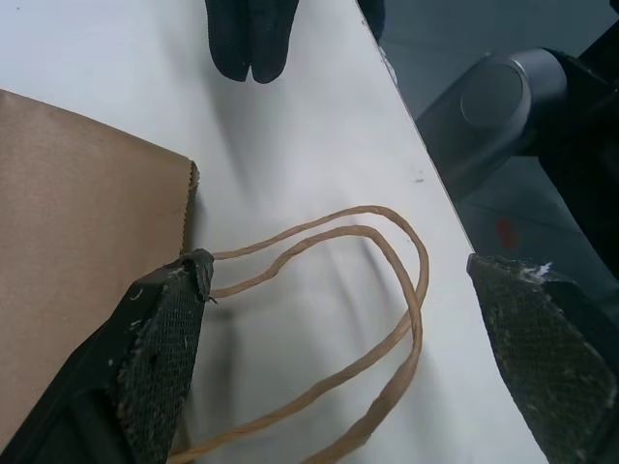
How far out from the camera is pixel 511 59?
0.345 m

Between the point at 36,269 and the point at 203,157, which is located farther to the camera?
the point at 203,157

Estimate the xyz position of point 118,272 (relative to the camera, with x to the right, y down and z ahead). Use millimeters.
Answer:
(-57, 12, 114)

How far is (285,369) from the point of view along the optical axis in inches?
5.40

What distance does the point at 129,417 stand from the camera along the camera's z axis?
0.197 ft

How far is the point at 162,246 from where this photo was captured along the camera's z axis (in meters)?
0.123

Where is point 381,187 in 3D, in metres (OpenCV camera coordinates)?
(0.034, -0.021, 0.176)

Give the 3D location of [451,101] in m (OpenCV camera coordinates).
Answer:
(0.148, -0.136, 0.390)

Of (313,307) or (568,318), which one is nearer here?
(568,318)

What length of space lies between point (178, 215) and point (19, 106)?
0.057 m

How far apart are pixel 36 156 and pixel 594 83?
443mm

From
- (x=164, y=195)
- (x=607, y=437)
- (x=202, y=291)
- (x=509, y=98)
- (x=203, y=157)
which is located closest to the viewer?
(x=607, y=437)

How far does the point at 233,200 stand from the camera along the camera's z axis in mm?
166

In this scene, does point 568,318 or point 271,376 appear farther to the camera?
point 271,376

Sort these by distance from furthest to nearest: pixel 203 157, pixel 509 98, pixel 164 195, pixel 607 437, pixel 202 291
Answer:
pixel 509 98 > pixel 203 157 > pixel 164 195 > pixel 202 291 > pixel 607 437

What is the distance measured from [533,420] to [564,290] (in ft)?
0.090

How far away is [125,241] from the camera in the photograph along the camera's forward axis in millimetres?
118

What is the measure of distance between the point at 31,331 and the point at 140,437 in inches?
2.34

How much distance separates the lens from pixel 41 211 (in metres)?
0.110

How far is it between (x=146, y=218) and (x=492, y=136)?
1.143 feet

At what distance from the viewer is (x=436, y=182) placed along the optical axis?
0.603ft

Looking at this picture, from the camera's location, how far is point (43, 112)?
119 mm

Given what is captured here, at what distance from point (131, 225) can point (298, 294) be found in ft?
0.217
